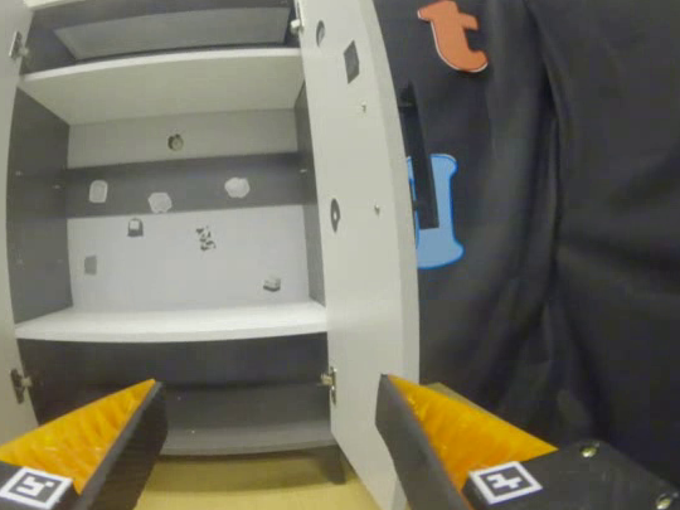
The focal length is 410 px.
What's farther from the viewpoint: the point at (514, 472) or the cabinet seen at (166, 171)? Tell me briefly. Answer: Looks like the cabinet seen at (166, 171).
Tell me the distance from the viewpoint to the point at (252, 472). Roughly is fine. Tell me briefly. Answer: Estimated at 60 cm.
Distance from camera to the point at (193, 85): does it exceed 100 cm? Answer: no
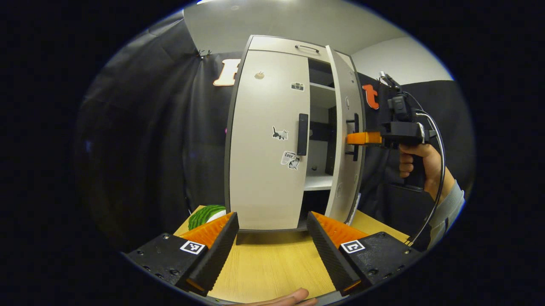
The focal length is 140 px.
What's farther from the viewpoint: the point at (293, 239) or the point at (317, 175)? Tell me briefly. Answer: Looks like the point at (317, 175).
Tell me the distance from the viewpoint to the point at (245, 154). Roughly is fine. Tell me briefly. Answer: Estimated at 41 cm.
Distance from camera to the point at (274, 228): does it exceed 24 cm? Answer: yes
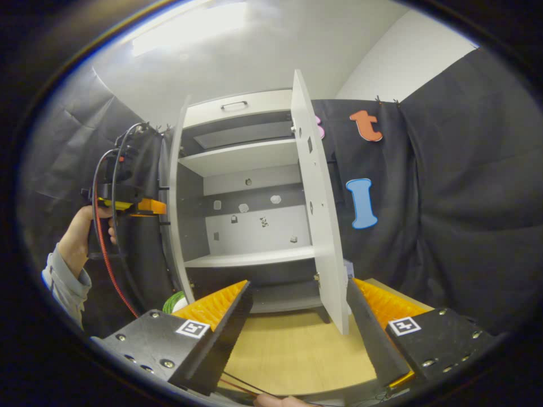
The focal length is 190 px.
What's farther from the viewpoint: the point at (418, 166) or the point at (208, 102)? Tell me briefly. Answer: Looks like the point at (418, 166).
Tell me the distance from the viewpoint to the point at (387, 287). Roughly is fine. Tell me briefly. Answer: Estimated at 69 cm.
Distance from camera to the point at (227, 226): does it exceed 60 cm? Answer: yes
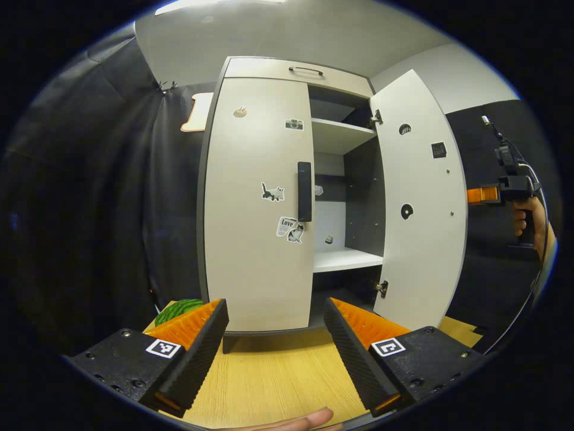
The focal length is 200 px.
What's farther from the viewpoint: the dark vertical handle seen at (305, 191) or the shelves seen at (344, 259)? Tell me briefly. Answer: Looks like the shelves.
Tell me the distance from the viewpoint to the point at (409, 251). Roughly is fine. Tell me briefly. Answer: Estimated at 39 cm.
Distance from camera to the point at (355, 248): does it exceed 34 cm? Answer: yes
